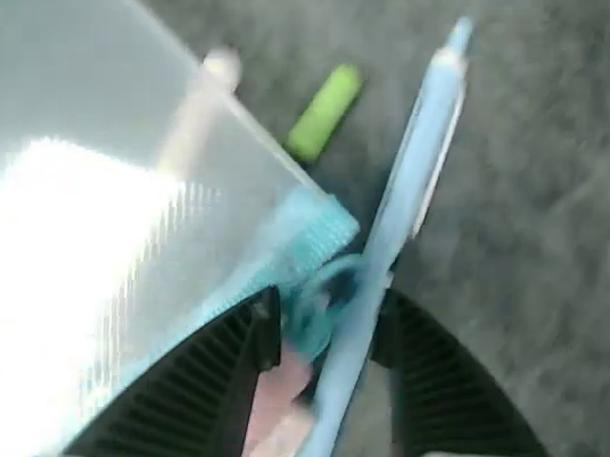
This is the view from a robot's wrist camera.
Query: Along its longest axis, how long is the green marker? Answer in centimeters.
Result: Estimated 3.2 cm.
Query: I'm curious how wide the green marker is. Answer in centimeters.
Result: That'd be about 1.0 cm.
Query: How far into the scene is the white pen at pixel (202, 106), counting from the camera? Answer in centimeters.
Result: The depth is 14.4 cm.
